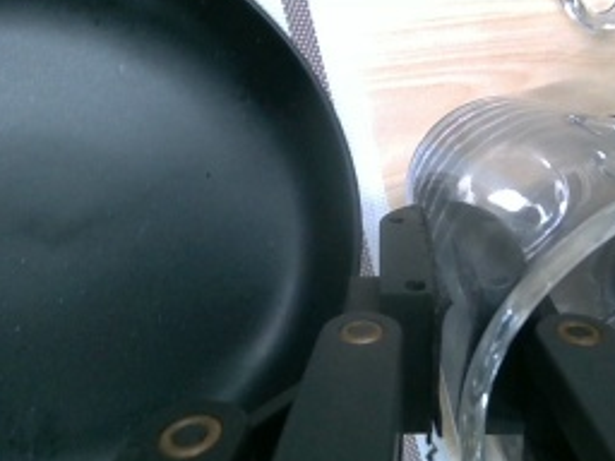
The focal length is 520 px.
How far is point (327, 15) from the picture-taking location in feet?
0.737

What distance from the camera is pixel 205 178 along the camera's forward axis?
203 millimetres

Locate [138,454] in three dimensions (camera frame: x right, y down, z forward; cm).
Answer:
(-1.7, 2.4, 5.9)

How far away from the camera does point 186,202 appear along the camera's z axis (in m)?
0.202

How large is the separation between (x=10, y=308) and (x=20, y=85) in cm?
7.4

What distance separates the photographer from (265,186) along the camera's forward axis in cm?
20.7

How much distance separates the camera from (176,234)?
202 mm

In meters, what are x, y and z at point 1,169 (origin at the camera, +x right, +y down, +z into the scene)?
(-0.099, -0.020, 0.186)

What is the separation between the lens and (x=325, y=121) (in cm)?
19.9

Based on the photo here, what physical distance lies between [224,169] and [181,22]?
0.177 feet

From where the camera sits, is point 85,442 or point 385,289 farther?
point 85,442

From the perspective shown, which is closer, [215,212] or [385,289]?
[385,289]

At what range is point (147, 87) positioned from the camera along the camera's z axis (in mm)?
198

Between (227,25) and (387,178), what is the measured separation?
3.70 inches

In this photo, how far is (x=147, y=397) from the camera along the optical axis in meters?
0.201

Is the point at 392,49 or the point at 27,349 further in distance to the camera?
the point at 392,49

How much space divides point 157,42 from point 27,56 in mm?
41
